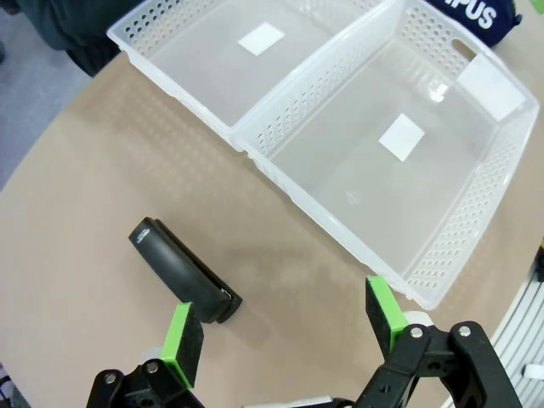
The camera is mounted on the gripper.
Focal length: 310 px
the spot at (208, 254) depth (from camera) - 29.6 cm
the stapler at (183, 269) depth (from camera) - 24.8 cm
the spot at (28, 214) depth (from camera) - 30.7 cm
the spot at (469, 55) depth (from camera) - 28.5 cm
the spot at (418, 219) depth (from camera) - 29.9 cm
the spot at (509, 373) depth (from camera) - 37.2 cm
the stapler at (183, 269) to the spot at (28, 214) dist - 24.8 cm
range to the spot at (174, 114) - 32.8 cm
